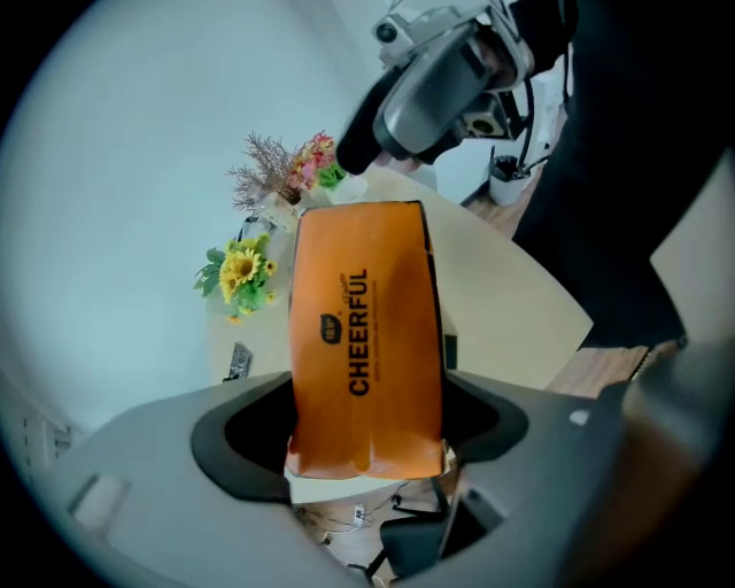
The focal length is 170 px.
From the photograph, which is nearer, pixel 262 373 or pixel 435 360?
pixel 435 360

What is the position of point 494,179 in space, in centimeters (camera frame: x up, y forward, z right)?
(71.3, 84.6, 81.4)

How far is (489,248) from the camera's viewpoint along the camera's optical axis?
28.6 centimetres

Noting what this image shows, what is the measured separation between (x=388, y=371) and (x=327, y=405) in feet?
0.111

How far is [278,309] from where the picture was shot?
460 millimetres

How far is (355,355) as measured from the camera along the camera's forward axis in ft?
0.259

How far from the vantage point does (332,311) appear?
0.086 metres

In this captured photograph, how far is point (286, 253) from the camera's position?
519mm

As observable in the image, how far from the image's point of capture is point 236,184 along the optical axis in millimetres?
573

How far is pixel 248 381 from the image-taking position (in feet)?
0.232

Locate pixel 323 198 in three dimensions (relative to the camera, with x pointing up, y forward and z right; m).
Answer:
(0.306, 0.520, -0.143)

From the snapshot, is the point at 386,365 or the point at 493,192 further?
the point at 493,192

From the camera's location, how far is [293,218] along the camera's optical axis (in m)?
0.375

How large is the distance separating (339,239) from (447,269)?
272mm

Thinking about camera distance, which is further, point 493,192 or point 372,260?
point 493,192

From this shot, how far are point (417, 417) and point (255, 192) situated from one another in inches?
17.44

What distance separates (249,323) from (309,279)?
550mm

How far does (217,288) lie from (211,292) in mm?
36

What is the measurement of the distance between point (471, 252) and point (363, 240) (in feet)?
0.952

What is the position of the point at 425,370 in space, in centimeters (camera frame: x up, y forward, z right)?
(-3.8, 7.7, 2.8)

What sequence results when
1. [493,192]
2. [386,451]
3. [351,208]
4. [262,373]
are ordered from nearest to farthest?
[386,451] < [351,208] < [262,373] < [493,192]

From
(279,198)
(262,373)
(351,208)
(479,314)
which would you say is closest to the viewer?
(351,208)

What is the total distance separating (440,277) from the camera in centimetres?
31.1
